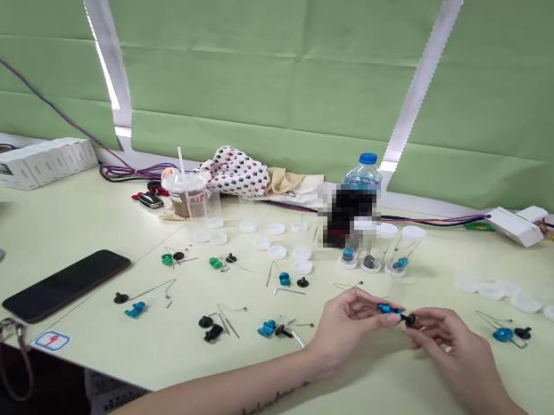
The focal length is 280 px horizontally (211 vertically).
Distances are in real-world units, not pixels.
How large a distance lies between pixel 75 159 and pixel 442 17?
3.283ft

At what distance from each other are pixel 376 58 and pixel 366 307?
23.38 inches

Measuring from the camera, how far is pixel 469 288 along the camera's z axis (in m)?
0.476

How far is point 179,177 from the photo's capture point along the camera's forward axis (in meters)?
0.632

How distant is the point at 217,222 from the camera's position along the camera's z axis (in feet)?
2.080

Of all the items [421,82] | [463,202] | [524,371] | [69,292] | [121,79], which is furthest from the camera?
[121,79]

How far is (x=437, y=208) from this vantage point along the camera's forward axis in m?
0.655

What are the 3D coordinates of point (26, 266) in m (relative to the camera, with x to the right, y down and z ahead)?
(-0.432, 0.135, 0.505)

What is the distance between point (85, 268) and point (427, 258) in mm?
623

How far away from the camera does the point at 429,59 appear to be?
51.4 centimetres

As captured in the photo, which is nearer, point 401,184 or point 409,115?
point 409,115

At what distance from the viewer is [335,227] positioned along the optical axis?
0.529 metres

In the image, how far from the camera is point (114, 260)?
515 millimetres

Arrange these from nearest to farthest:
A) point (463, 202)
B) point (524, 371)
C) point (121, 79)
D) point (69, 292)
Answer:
point (524, 371) → point (69, 292) → point (463, 202) → point (121, 79)

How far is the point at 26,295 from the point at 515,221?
88.8 cm

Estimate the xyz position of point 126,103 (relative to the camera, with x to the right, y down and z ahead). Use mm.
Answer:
(-435, -402, 834)

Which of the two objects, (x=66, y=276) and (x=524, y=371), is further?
(x=66, y=276)

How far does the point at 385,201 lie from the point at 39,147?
3.125ft

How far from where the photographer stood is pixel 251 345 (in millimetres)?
382

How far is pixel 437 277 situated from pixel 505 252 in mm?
206

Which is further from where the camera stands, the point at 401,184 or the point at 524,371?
the point at 401,184

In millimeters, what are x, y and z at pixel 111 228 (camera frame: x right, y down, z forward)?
(-350, 59, 615)

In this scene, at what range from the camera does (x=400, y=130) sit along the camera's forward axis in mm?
605
